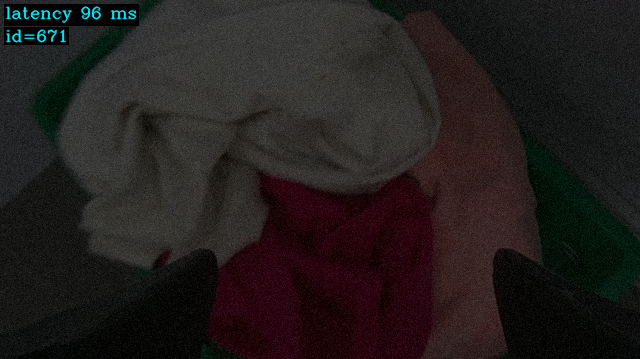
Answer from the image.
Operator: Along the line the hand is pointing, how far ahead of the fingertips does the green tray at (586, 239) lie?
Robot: Around 0.079 m
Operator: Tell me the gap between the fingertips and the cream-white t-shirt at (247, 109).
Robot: Around 0.124 m
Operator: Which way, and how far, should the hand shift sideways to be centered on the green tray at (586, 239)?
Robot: Right by 0.138 m
